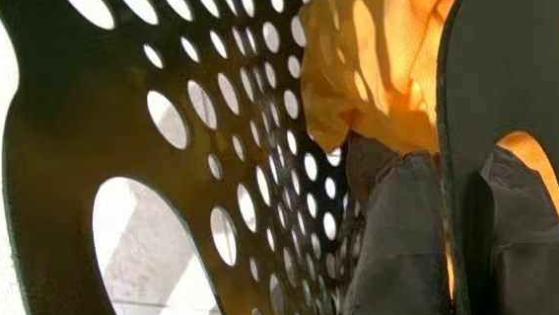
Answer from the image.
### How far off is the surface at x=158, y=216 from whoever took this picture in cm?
87.7 cm.

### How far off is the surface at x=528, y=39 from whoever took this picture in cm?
13.1 cm.

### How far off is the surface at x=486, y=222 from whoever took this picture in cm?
10.2 cm.

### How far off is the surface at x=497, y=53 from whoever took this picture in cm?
12.0 cm.

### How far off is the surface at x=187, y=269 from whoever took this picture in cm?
87.9 cm.

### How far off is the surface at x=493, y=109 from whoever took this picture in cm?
11.6 cm.

